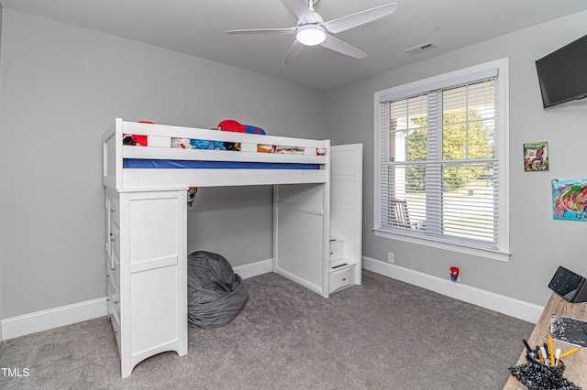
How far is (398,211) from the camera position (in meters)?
3.61

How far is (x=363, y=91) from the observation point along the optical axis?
12.8 ft

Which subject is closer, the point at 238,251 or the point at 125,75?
the point at 125,75

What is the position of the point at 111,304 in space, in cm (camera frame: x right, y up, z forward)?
(-149, -90, 243)

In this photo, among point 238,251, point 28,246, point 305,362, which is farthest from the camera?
point 238,251

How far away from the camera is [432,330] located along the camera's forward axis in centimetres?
245

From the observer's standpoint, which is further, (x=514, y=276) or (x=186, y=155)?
(x=514, y=276)

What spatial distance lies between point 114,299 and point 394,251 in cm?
293

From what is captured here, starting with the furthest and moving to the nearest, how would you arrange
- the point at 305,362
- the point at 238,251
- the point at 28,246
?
1. the point at 238,251
2. the point at 28,246
3. the point at 305,362

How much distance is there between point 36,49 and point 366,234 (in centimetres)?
379

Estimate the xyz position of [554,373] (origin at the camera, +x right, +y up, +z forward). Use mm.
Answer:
(903, -617, 1029)

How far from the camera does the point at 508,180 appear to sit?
2.69 metres

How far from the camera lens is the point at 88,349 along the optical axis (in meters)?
2.19

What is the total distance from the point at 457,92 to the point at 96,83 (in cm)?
344

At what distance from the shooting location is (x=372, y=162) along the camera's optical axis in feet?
12.5

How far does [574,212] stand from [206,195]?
10.9 feet

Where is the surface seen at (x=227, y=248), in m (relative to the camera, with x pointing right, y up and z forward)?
(-0.77, -0.63, 3.49)

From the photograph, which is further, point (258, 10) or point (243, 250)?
point (243, 250)

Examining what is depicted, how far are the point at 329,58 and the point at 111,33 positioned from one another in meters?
2.07

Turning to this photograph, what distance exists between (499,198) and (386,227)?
1.28 meters

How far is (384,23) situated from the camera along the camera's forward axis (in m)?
2.45

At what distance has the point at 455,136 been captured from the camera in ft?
10.0

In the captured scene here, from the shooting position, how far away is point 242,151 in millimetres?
2412
